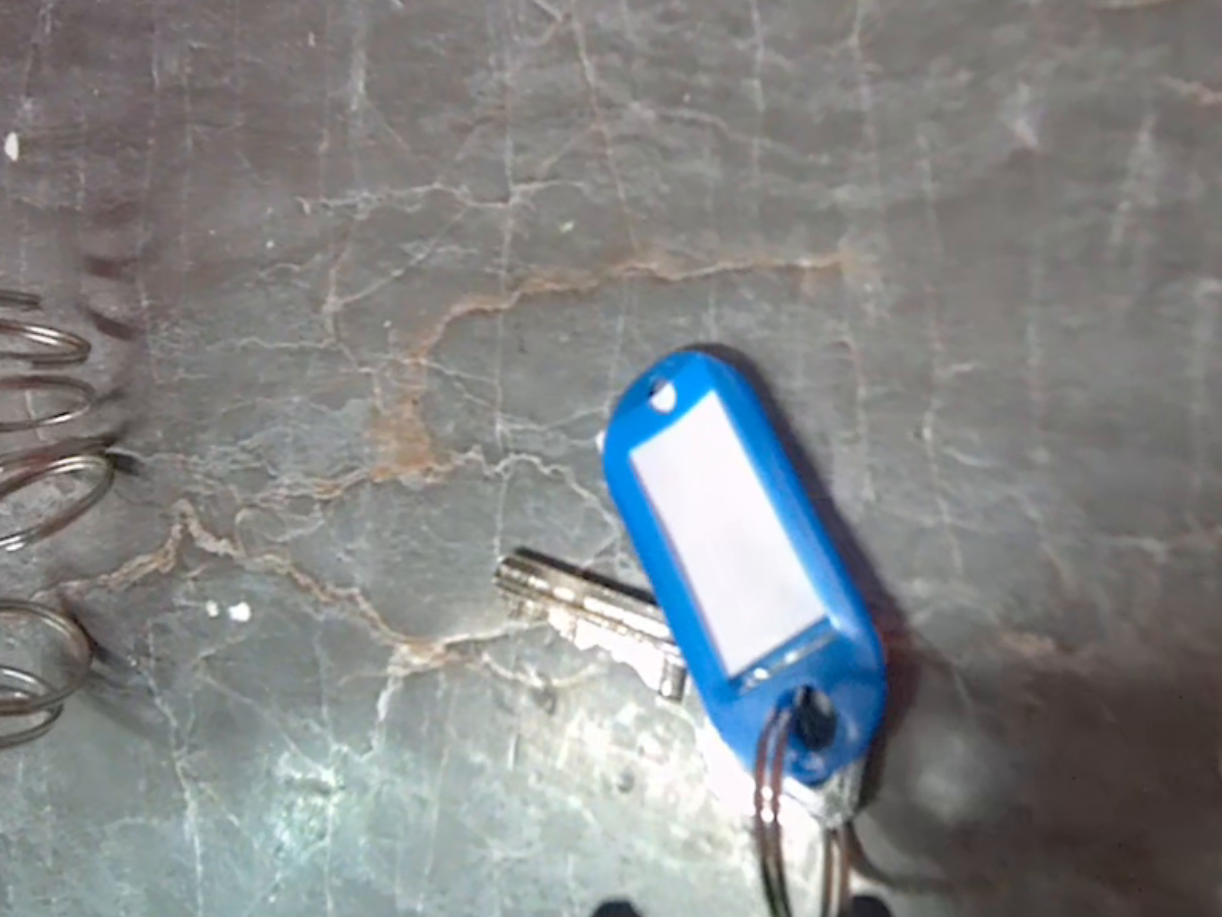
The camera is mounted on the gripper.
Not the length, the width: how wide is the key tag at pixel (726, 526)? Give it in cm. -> 2.2
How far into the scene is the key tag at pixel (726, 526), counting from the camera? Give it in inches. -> 4.8
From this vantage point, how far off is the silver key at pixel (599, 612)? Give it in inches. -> 5.3
